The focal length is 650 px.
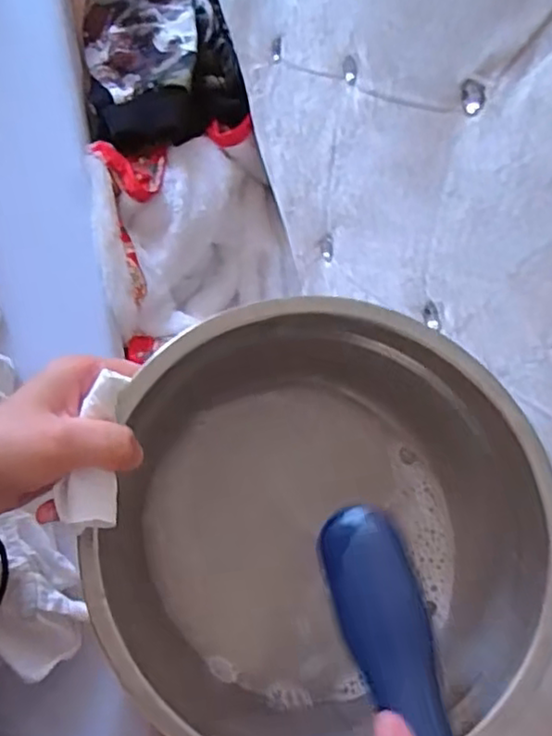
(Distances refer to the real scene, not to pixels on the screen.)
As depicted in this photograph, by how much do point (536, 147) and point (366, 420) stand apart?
17.1 centimetres

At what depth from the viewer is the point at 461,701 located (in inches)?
13.22

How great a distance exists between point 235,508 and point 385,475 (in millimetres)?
89

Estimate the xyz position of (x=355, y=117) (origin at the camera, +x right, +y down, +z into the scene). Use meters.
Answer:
(0.054, -0.194, 0.511)

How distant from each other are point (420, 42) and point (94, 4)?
496 mm

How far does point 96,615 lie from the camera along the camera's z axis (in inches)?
11.62

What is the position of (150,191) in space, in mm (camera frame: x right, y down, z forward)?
(-131, -180, 634)

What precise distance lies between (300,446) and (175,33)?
1.741ft

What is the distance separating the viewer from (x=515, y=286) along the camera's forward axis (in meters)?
0.40

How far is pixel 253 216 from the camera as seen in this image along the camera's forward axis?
0.69 metres

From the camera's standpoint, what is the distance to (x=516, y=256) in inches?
15.48

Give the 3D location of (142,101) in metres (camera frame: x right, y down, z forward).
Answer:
(-0.145, -0.282, 0.654)

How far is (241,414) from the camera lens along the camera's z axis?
39.0cm

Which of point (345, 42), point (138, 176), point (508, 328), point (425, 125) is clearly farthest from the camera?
point (138, 176)

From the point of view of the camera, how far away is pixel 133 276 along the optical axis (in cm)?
59.7

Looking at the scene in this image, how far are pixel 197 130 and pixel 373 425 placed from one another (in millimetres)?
420

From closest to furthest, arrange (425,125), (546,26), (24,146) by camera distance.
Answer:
(546,26), (425,125), (24,146)

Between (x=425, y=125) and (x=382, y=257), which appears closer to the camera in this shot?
(x=425, y=125)

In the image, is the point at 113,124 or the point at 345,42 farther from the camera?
the point at 113,124

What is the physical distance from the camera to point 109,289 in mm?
576

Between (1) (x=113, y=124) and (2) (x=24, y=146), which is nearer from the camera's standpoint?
(1) (x=113, y=124)

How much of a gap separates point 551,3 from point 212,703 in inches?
15.09

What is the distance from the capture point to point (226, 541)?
373mm
